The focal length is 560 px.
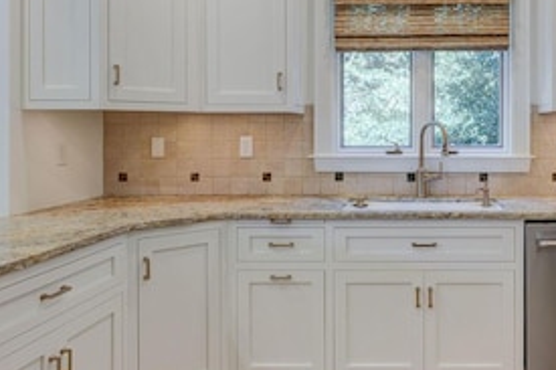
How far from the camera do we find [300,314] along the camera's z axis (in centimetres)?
271

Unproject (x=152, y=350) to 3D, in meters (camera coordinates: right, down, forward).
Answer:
(-0.48, 0.69, 2.62)

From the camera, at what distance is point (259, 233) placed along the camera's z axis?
2716mm

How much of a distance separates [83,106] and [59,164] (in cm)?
42

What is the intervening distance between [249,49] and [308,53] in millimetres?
363

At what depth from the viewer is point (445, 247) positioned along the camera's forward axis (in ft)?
8.23

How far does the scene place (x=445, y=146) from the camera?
117 inches

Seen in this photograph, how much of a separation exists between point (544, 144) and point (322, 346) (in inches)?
63.3

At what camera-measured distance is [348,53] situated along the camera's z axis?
319cm

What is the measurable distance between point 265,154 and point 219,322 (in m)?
0.99

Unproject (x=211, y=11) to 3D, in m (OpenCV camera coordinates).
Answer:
(-0.32, -0.91, 3.00)

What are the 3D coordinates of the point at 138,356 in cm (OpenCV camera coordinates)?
(-53, 70, 258)

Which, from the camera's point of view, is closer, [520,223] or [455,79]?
[520,223]

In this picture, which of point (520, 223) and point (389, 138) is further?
point (389, 138)

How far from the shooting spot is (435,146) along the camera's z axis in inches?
122

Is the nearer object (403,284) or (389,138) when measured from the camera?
(403,284)

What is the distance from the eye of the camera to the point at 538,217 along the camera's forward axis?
7.74ft

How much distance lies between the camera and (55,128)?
3072mm

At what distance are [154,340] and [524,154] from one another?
2042mm

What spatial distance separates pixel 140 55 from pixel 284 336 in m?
1.50

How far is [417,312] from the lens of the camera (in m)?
2.56
